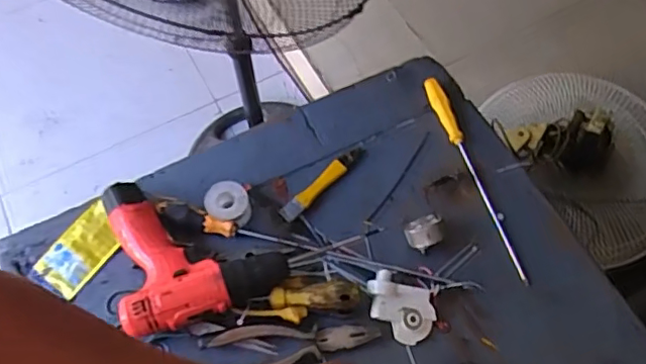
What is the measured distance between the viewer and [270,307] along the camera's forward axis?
0.66 metres

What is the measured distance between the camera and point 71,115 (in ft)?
5.14

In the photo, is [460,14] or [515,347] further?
[460,14]

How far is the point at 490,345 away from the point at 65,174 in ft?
4.11

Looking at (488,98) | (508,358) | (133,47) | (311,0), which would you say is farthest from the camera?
(133,47)

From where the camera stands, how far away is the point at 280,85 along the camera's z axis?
1648 mm

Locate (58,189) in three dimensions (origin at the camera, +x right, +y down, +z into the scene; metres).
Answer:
(-0.696, 0.020, 1.499)

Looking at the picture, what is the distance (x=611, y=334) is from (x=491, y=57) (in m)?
0.89

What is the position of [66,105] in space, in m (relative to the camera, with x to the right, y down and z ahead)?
(-0.705, -0.209, 1.565)

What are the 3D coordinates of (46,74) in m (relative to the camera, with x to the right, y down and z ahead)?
(-0.760, -0.296, 1.570)

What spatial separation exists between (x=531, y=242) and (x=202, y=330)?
413mm

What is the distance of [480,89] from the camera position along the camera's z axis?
1387 mm

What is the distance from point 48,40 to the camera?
158.5 centimetres

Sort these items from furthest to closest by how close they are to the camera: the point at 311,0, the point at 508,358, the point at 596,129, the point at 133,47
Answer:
the point at 133,47, the point at 596,129, the point at 311,0, the point at 508,358

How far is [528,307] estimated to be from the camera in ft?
2.21

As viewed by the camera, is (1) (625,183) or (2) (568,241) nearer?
(2) (568,241)

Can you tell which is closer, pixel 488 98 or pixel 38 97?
pixel 488 98

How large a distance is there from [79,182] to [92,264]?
2.899ft

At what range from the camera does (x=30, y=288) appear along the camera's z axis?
385mm

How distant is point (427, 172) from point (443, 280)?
0.14m

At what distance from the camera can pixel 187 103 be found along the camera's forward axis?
1604 mm

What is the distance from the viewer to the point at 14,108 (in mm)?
1581

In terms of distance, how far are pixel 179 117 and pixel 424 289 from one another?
1.11 m
